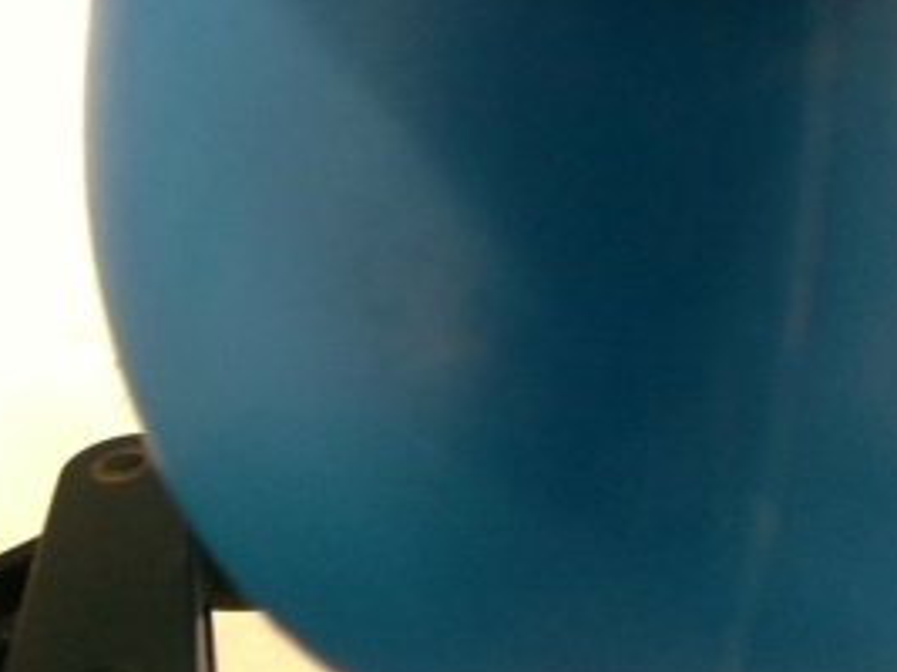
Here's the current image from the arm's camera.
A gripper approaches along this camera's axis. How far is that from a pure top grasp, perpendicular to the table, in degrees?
19 degrees
